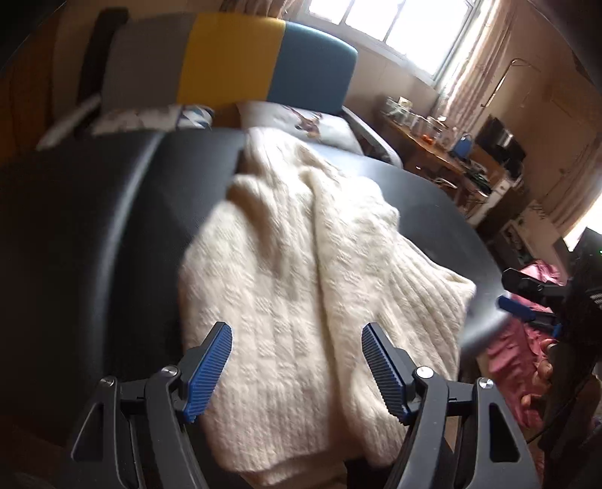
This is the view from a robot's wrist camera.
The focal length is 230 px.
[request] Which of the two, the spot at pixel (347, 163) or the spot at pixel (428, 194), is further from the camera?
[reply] My answer is the spot at pixel (428, 194).
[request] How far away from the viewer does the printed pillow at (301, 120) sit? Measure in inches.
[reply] Close to 30.6 in.
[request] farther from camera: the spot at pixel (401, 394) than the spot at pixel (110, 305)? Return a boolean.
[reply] false
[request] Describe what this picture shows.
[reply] A gripper with two blue-padded fingers is over a cream fabric item lying on a black padded surface, in a room with a window, curtains and a cluttered desk.
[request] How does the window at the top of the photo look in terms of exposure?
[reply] It is overexposed, with bright daylight washing out the view outside.
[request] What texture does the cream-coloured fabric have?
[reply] It has a ribbed, knitted-looking texture.
